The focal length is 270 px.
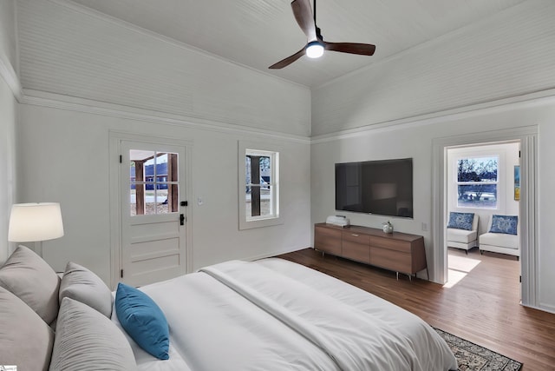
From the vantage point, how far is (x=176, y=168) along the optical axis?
3908 mm

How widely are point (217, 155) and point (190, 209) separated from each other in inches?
37.4

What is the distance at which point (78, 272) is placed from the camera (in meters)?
1.75

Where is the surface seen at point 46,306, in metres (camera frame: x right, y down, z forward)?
(-1.20, 0.63, 1.41)

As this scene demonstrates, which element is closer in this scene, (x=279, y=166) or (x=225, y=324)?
(x=225, y=324)

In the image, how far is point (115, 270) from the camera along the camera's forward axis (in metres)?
3.44

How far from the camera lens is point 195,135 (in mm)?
4094

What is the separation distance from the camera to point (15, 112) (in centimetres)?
267

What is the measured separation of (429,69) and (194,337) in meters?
4.33

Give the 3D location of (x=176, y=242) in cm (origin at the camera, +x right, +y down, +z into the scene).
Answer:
(-148, 84, 394)

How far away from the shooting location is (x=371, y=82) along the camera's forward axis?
4570 millimetres

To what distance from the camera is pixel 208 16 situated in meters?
3.24

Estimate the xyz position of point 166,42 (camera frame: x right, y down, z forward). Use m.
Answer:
(-1.56, -2.01, 3.78)

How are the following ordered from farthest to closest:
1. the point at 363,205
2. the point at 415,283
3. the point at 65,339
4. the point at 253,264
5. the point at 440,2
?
1. the point at 363,205
2. the point at 415,283
3. the point at 440,2
4. the point at 253,264
5. the point at 65,339

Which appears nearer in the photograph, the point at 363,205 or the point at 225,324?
the point at 225,324

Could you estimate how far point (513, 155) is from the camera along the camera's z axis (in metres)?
5.30

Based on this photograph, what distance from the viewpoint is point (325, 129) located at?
5340mm

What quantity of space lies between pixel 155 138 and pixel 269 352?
3.29 metres

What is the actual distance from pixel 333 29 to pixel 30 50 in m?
3.48

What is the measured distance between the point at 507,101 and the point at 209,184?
4.04m

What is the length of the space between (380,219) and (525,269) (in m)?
1.86

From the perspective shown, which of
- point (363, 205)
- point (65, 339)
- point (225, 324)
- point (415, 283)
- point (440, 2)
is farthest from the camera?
point (363, 205)
